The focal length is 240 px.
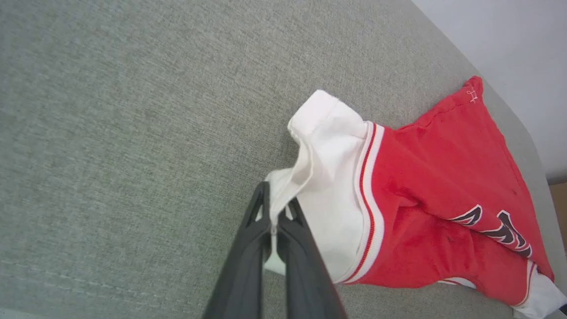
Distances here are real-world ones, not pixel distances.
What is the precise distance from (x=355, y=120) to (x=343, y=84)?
0.157 feet

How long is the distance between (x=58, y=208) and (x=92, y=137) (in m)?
0.037

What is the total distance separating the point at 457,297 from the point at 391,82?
22.2cm

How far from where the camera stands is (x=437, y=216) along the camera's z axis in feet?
0.647

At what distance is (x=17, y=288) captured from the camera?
0.106 metres

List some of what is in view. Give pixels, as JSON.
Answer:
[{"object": "white sleeve", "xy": [323, 179]}]

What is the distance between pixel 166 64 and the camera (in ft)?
0.453

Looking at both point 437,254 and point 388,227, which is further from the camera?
point 437,254

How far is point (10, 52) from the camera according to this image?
4.25 inches

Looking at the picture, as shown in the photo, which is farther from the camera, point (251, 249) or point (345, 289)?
point (345, 289)

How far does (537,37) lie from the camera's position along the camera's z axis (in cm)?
51.9

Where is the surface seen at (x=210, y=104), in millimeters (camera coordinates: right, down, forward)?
(-44, -33, 147)

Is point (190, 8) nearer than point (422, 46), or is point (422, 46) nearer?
point (190, 8)

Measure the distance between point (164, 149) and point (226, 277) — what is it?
0.309ft

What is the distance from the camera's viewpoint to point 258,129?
158mm

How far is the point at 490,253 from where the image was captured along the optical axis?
23.4 centimetres

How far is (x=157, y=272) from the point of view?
130 mm

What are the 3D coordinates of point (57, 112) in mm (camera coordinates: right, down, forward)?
(-109, -23, 114)
